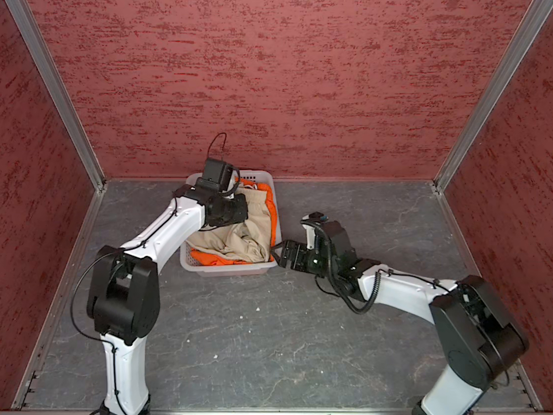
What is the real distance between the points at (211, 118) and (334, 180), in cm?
48.6
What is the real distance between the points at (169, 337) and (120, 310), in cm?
39.6
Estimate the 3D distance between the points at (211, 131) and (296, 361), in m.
0.70
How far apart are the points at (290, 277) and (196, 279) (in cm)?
26.3
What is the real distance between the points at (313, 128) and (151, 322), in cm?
77.4
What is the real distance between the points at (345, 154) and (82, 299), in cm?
89.8
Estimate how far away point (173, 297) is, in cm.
95.8
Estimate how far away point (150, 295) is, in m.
0.53
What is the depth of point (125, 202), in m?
1.18
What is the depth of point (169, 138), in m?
1.14
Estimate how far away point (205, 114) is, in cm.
106.7
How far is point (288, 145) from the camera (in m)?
1.16
